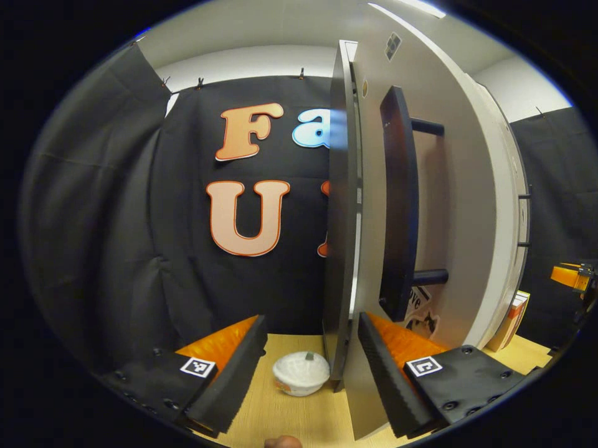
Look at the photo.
Question: Does pixel <168, 217> sit beyond the 2000 millimeters mark from the camera? Return a boolean.
Answer: false

Question: What's the depth of pixel <361, 232> in this frame? Give it in mm.
Answer: 294 millimeters

Question: How far away does pixel <271, 216> sit from the point where this was shot? Give it in mm.
Answer: 727 millimeters

Question: Estimate the camera's range to pixel <185, 248>. Give it in mm.
Answer: 741 millimeters

Question: Give an estimate of the distance between pixel <271, 216> and pixel <191, 275>. Give it in mm.
Answer: 467 millimeters

